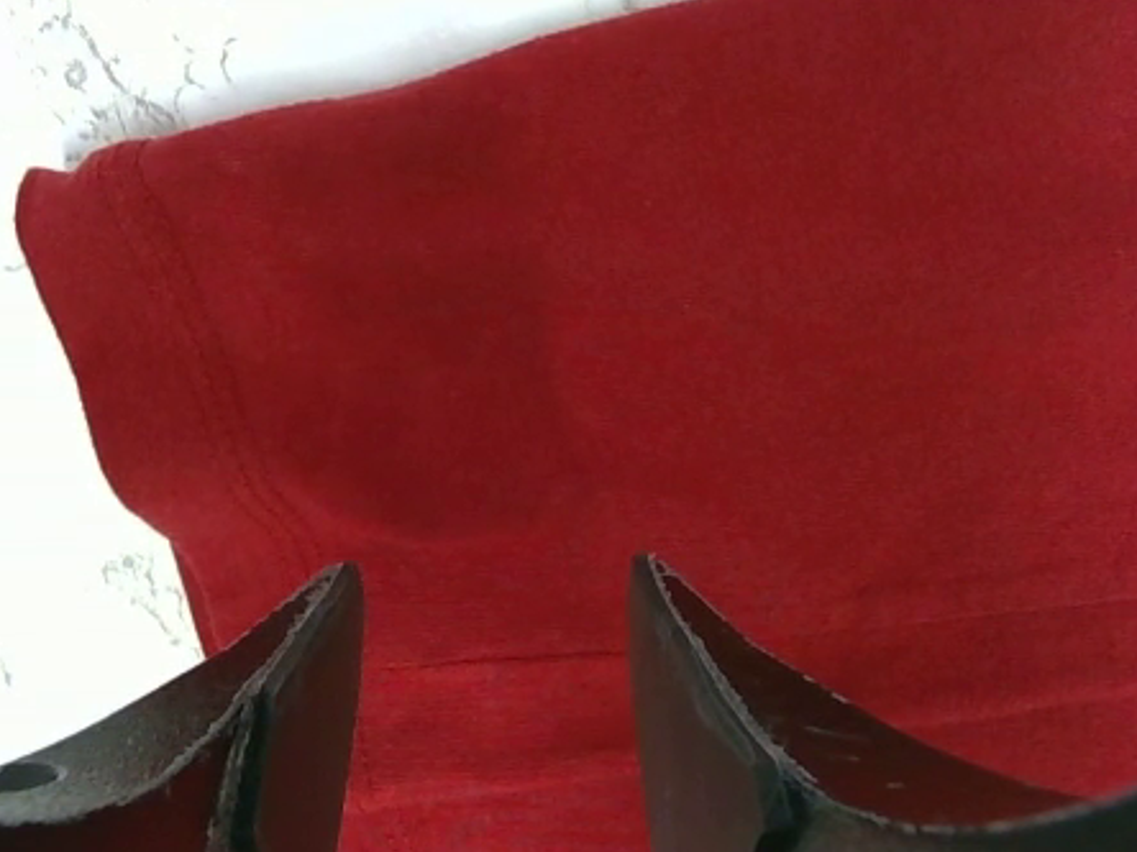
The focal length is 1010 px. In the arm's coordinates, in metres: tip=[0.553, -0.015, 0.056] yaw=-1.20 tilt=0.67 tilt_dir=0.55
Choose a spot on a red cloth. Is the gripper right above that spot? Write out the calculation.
Red cloth: pixel (859, 285)
Spot straight below the gripper: (520, 521)
Offset right in the image ~ 0.056 m
Offset up in the image ~ 0.043 m
Image right, in the arm's axes = (cos(yaw), sin(yaw)) = (cos(-1.20), sin(-1.20)) = (0.362, -0.932)
Image up, in the arm's axes = (-sin(yaw), cos(yaw)) = (0.932, 0.362)
Move = offset right * image right + offset up * image up = 0.056 * (0.362, -0.932) + 0.043 * (0.932, 0.362) = (0.060, -0.037) m
Goal = tip + move = (0.553, -0.015) + (0.060, -0.037) = (0.613, -0.052) m
Distance to move = sqrt(0.060**2 + (-0.037)**2) = 0.070 m
Lined up (within 0.02 m)? 0.070 >= 0.02, so no
